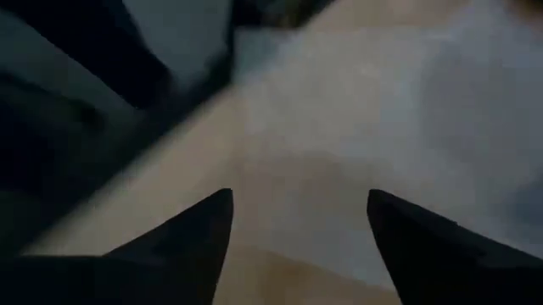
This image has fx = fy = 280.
1. Say which is more distant from the camera: point (187, 172) or point (243, 82).
point (243, 82)
2. i need the depth for point (203, 220)
0.08 m
3. Which one's nearer, point (111, 90) or point (511, 131)?
point (111, 90)
4. Please give distance of point (187, 172) from point (109, 107).
0.06 m
